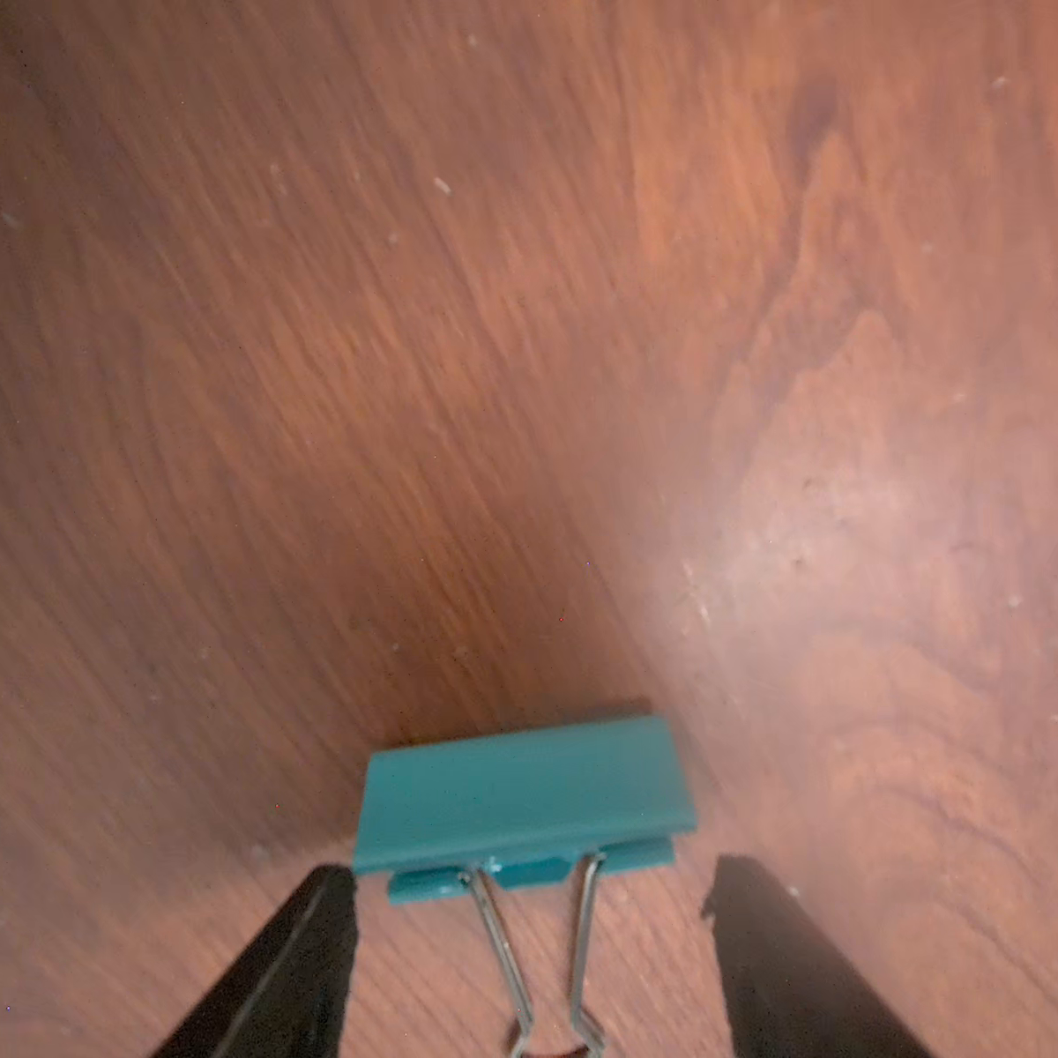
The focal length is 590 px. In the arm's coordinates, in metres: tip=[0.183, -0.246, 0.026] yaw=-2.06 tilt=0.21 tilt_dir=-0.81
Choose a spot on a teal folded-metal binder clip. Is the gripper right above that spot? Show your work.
Teal folded-metal binder clip: at (502, 809)
Where the gripper would land: (541, 855)
Error right in the picture ≈ -0.006 m
Error up in the picture ≈ 0.011 m
Picture right, in the arm's axes = (cos(yaw), sin(yaw)) = (cos(-2.06), sin(-2.06)) = (-0.470, -0.883)
Picture up, in the arm's axes = (-sin(yaw), cos(yaw)) = (0.883, -0.470)
Move = error right × picture right + error up × picture up = -0.006 × (-0.470, -0.883) + 0.011 × (0.883, -0.470) = (0.013, 0.000) m
Goal = tip + move = (0.183, -0.246) + (0.013, 0.000) = (0.196, -0.246) m
Distance to move = √(0.013² + 0.000²) = 0.013 m
Lined up (within 0.02 m)? 0.013 < 0.02, so yes
